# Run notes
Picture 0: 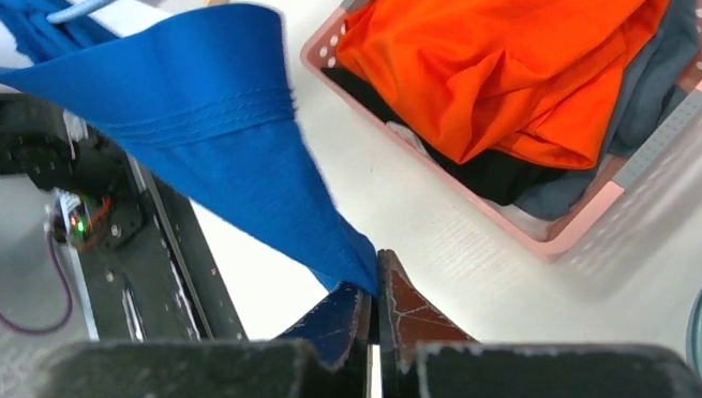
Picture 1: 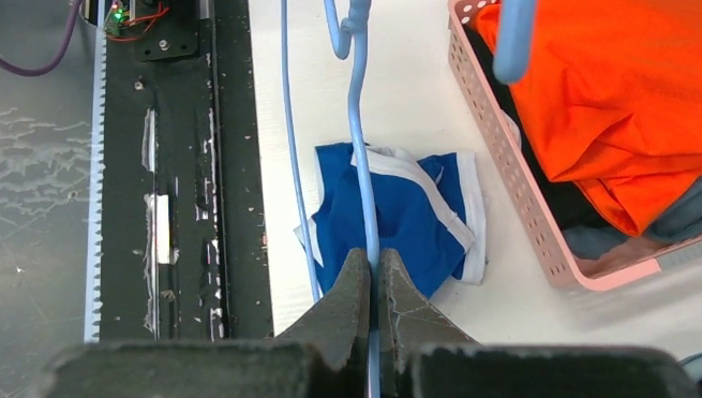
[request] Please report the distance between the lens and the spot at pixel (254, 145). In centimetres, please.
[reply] Approx. 50 centimetres
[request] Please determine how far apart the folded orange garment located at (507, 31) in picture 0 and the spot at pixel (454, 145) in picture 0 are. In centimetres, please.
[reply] Approx. 9 centimetres
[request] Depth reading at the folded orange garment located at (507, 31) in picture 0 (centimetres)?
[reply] Approx. 33 centimetres
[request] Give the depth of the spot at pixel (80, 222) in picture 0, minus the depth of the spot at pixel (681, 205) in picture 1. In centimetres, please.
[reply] 21 centimetres
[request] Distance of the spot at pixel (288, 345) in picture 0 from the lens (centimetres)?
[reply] Approx. 4 centimetres
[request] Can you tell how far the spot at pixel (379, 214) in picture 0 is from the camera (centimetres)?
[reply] Approx. 44 centimetres
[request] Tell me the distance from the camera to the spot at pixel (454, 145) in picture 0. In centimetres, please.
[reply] Approx. 33 centimetres
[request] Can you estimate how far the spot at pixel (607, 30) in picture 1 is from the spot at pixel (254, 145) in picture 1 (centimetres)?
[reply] Approx. 36 centimetres
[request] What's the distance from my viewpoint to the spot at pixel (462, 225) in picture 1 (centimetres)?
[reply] Approx. 41 centimetres
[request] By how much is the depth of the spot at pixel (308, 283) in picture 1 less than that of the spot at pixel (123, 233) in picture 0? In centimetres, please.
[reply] 11 centimetres
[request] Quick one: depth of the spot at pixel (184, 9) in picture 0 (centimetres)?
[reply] Approx. 68 centimetres
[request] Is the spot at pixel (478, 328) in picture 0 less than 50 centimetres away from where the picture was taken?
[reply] Yes
